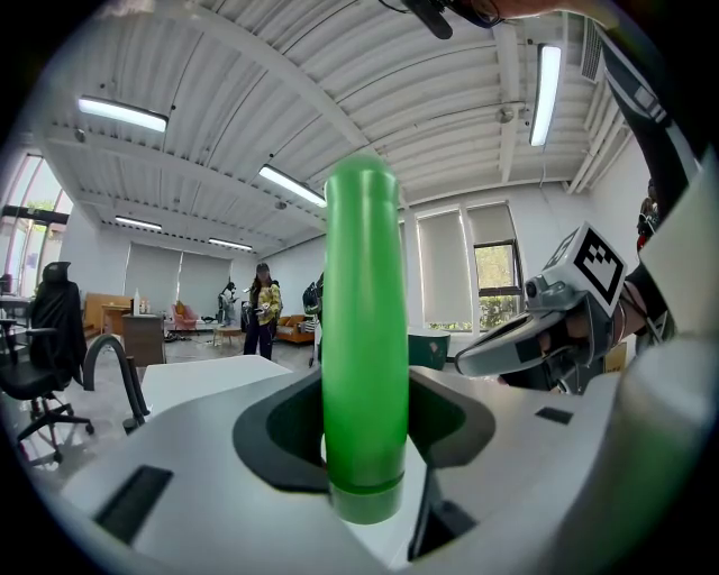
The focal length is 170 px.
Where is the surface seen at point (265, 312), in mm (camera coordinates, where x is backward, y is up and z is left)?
(-1986, -352, 1197)

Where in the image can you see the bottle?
[363, 336]

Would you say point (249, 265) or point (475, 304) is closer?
point (475, 304)

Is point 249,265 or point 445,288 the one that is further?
point 249,265

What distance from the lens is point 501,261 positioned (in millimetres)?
2220

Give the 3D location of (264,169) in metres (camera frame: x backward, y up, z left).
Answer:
(-1.629, 1.395, 1.132)

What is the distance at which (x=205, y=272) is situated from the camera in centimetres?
415.9

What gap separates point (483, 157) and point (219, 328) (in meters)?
5.324

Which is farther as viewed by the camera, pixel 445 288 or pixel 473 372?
pixel 445 288

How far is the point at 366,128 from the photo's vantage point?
1.515 metres

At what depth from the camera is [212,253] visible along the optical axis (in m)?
4.237

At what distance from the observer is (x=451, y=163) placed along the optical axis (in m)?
1.930

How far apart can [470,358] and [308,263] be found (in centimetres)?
440.7

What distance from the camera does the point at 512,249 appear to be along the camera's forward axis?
2.105 metres

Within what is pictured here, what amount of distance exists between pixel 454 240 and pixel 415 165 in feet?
4.477

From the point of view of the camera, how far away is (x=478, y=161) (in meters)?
1.779

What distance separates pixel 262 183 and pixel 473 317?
402.2 centimetres

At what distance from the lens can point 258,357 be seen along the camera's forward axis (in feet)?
3.274
